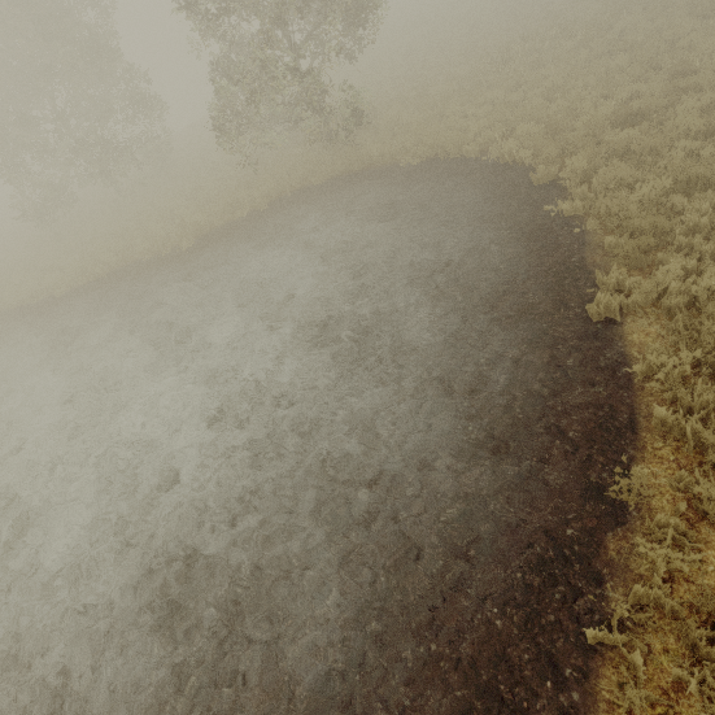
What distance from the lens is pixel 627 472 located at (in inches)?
184

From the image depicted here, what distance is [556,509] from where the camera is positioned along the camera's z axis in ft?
15.3

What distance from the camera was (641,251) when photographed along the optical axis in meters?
6.49

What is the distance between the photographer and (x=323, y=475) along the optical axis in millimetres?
6125

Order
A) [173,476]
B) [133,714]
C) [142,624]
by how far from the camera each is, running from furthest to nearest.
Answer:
[173,476], [142,624], [133,714]

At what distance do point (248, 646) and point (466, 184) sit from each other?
1094 centimetres

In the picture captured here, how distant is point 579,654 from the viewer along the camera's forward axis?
3.76m

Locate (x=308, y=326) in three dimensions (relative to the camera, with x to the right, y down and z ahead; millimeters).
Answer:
(-1071, -685, 8989)

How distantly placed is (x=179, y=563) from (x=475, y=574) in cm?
408

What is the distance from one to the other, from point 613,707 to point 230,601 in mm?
4118

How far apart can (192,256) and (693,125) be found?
1390 centimetres

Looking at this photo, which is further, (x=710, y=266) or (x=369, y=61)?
(x=369, y=61)

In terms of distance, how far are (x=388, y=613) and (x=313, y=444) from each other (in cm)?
270

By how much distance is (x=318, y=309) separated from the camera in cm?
932

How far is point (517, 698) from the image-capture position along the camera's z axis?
3.71 m

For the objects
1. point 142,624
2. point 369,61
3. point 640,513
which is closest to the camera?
point 640,513

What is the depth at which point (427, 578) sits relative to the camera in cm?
465

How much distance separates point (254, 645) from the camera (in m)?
4.80

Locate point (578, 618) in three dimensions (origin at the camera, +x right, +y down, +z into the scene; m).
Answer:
(2.07, 2.44, 3.94)

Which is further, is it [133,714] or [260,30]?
[260,30]

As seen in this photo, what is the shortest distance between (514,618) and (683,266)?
18.1ft

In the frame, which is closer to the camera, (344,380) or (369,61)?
(344,380)

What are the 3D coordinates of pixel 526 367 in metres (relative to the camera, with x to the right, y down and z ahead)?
(2.51, 0.15, 6.18)
